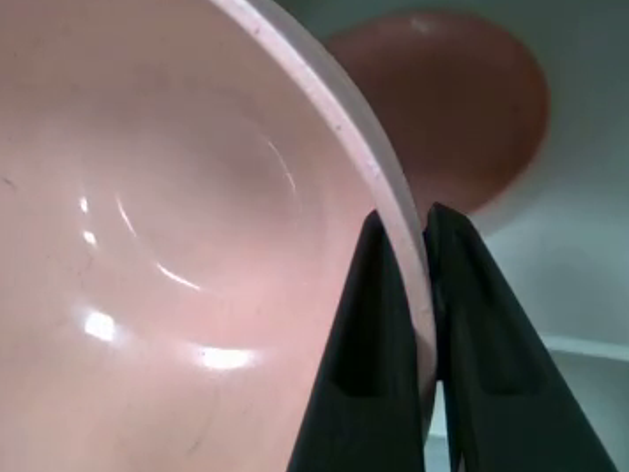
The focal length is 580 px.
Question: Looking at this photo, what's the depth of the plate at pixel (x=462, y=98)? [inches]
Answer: 12.7 in.

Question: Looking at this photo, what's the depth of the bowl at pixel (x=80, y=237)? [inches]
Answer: 7.0 in.

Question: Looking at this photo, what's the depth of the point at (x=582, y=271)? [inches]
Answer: 10.3 in.

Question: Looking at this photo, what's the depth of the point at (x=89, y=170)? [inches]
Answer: 6.7 in.

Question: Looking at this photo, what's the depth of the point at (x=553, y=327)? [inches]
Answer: 10.1 in.

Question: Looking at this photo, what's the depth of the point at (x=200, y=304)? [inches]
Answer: 6.9 in.

